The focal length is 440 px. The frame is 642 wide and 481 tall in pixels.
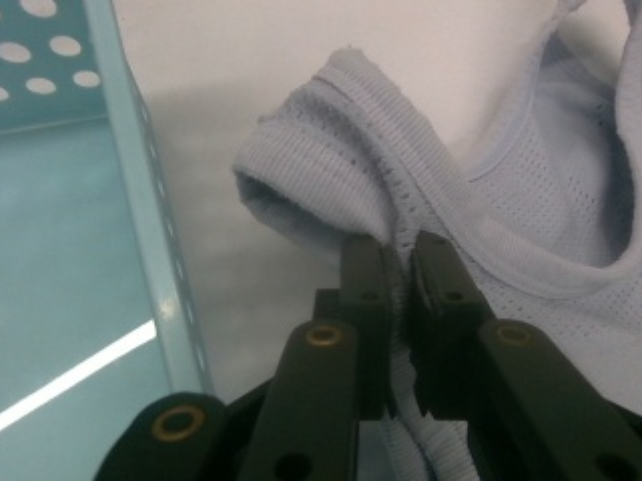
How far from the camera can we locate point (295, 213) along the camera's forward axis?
0.392ft

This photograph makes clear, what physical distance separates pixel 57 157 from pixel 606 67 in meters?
0.261

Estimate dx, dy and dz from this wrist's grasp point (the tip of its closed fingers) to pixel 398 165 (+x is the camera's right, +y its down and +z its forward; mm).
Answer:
(1, -26, -8)

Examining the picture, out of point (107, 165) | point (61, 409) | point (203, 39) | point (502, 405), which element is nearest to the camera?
point (502, 405)

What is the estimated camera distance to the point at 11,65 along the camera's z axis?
14.5 centimetres

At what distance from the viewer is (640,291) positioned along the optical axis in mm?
171

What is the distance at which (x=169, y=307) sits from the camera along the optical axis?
0.269 feet

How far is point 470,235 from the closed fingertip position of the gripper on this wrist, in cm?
3.7

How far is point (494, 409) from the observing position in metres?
0.064

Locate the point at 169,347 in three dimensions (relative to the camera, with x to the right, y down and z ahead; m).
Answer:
(-0.027, 0.019, 0.080)

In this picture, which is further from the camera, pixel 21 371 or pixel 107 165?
pixel 107 165

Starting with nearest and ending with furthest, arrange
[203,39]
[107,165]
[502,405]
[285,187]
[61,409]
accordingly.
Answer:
[502,405], [285,187], [61,409], [107,165], [203,39]

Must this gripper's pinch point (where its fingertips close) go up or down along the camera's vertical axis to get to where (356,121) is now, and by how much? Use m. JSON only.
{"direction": "up", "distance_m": 0.036}

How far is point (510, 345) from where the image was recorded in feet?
0.218

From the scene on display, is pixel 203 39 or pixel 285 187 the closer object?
pixel 285 187

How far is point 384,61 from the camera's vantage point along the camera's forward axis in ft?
0.676

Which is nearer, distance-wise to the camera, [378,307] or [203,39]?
[378,307]

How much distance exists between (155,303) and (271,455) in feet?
0.141

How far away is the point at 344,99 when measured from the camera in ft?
0.329

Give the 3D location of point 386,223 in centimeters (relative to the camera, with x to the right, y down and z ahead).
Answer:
(1.7, -0.4, 10.9)

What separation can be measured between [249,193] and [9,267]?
0.105 metres

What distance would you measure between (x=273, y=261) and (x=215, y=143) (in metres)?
0.056

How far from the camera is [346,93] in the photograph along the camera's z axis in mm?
100

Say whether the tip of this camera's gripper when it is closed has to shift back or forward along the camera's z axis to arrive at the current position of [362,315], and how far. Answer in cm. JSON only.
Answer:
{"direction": "back", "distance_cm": 3.5}

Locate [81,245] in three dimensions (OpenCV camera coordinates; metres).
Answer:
(-0.087, 0.002, 0.165)

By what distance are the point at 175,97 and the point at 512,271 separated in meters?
0.154
